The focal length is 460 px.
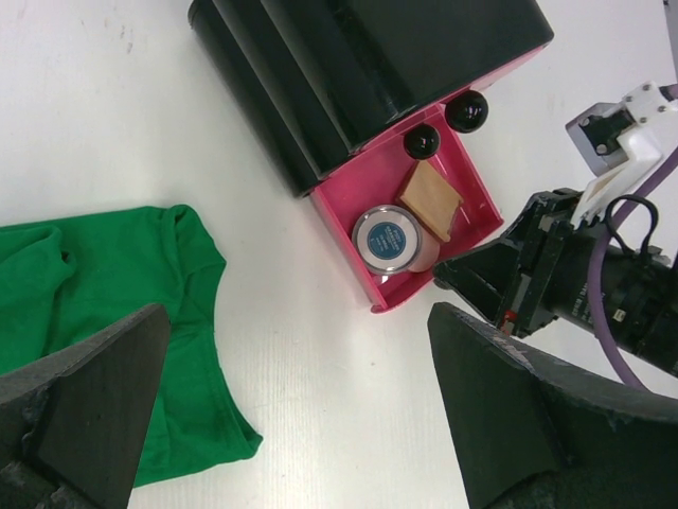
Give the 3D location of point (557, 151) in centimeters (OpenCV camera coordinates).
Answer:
(27.3, -13.0, 59.4)

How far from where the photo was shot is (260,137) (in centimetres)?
42.1

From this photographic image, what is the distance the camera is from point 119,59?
390 mm

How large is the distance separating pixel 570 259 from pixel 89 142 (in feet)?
1.228

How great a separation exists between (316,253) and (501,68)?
218mm

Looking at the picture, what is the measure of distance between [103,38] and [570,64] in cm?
57.5

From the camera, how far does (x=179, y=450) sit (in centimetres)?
34.4

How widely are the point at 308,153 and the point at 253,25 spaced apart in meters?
0.102

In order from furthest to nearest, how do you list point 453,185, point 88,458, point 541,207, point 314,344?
point 453,185
point 314,344
point 541,207
point 88,458

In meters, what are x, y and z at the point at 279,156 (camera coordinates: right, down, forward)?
(-0.054, -0.088, 0.407)

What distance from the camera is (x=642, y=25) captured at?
0.715 metres

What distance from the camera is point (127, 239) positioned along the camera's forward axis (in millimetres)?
357

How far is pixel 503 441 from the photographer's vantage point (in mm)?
99

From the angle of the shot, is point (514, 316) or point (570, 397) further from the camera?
point (514, 316)

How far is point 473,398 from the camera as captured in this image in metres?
0.115

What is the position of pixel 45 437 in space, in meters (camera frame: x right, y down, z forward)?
(-0.050, 0.031, 0.074)

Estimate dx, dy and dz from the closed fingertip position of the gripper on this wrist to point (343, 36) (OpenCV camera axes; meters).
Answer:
(0.016, -0.155, 0.137)

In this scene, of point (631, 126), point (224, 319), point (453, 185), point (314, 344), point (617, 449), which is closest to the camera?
point (617, 449)

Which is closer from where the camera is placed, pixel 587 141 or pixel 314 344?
pixel 587 141

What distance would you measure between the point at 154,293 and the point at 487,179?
0.386 meters

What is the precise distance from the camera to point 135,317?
12.2 cm

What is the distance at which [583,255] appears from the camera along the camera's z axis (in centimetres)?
29.4

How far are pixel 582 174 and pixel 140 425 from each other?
625mm

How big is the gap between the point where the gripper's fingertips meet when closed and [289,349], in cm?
27.4

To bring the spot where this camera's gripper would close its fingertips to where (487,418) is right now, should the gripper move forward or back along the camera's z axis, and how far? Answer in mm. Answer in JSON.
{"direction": "back", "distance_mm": 42}

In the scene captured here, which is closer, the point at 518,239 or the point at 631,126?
the point at 631,126

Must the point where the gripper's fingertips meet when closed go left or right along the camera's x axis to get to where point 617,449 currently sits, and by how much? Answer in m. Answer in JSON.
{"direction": "right", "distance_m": 0.051}
